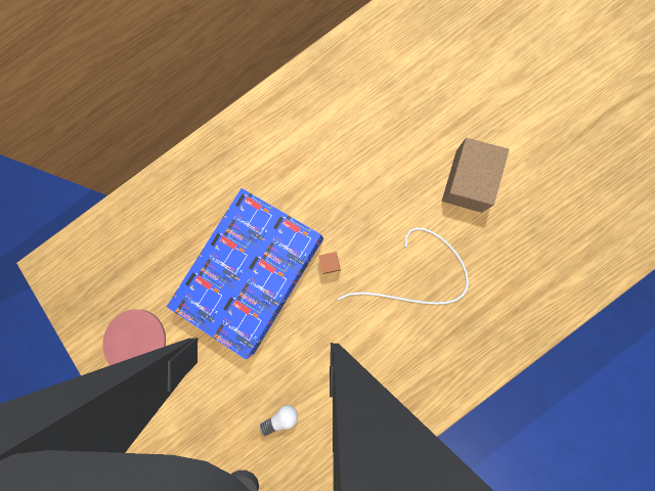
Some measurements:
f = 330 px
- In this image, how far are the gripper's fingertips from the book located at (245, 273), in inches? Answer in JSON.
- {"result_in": 11.2}
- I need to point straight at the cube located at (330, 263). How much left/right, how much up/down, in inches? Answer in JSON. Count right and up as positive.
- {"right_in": 1.2, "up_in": 0.3}
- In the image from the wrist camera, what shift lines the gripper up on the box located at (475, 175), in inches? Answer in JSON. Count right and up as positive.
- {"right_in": 8.4, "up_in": 4.7}
